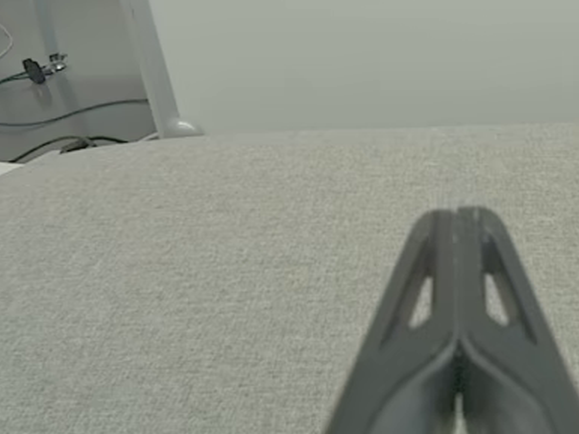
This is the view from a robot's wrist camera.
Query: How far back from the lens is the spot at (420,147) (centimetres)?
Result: 44.3cm
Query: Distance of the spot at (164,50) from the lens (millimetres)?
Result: 762mm
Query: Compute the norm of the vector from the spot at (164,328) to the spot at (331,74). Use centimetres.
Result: 43.7cm
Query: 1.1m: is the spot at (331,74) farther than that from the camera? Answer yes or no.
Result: no
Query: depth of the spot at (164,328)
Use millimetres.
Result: 339mm
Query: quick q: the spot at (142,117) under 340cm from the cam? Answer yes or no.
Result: yes
